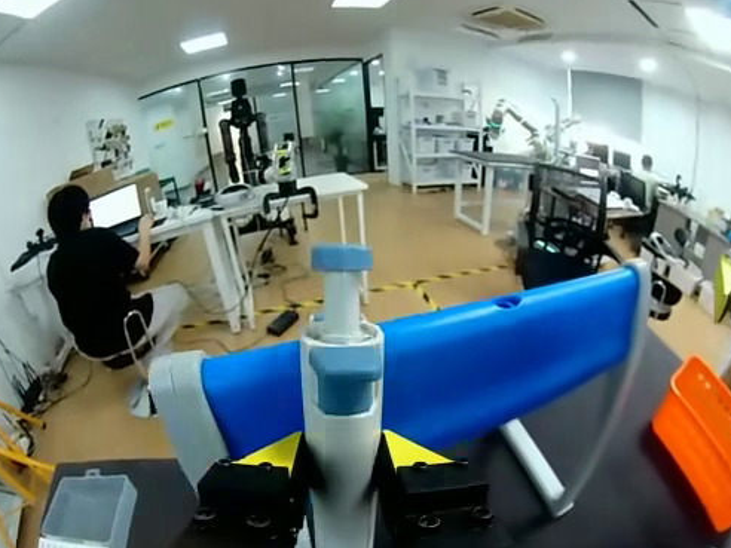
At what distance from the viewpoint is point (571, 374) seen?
6.01 inches

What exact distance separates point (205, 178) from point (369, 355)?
5.730 metres

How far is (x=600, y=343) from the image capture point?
158mm

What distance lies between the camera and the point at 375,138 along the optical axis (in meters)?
5.305

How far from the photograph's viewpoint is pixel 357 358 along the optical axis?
0.290ft

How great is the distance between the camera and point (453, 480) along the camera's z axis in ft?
0.224

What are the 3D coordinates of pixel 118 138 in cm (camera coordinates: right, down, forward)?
(-332.3, -205.5, 308.5)

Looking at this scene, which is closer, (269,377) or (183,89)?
(269,377)

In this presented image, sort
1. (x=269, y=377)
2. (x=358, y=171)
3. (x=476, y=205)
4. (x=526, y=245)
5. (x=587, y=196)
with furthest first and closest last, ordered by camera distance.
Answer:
1. (x=358, y=171)
2. (x=476, y=205)
3. (x=587, y=196)
4. (x=526, y=245)
5. (x=269, y=377)

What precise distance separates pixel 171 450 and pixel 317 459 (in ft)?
4.660

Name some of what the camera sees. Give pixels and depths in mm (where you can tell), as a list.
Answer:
- tip box (80, 532)
- blue-topped pipette stand (474, 363): 129 mm

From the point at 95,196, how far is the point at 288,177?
1199mm

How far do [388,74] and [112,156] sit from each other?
3.941 m

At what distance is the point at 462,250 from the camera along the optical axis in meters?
2.637

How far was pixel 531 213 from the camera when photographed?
54.43 inches

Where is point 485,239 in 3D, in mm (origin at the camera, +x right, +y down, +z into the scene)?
(1132, -345, 2841)

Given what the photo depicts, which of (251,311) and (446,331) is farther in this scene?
(251,311)

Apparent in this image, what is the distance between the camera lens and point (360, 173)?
5.565 m
